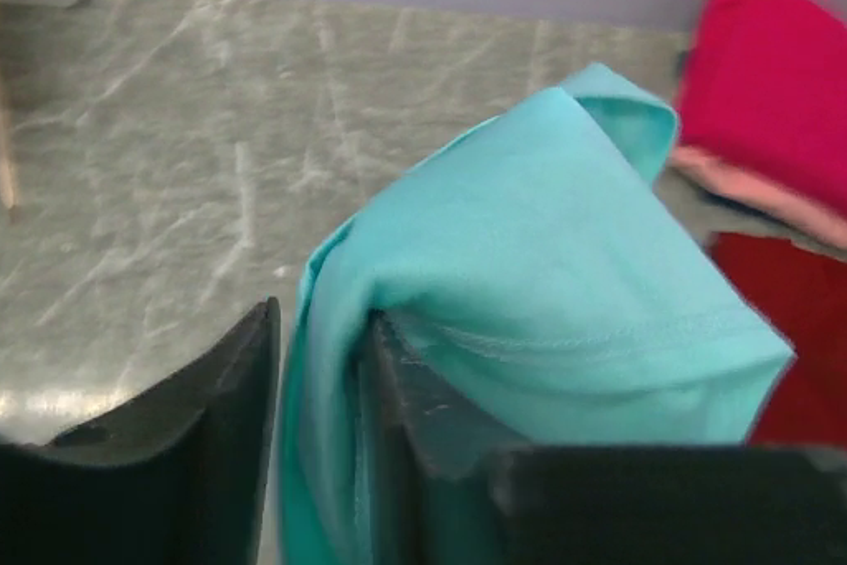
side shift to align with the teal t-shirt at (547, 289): 54 millimetres to the right
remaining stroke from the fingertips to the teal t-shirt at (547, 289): 9 millimetres
